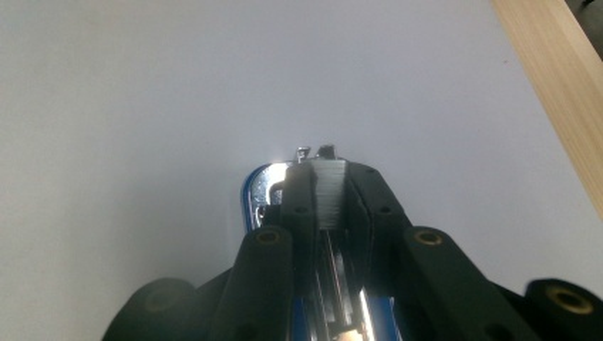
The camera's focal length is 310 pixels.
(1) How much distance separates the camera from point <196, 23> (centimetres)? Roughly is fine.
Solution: Approx. 18 cm.
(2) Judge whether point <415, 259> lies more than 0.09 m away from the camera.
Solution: No.
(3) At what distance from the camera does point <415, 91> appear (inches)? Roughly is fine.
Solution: Approx. 7 in.
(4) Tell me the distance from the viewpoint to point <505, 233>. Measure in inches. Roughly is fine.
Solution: Approx. 6 in.
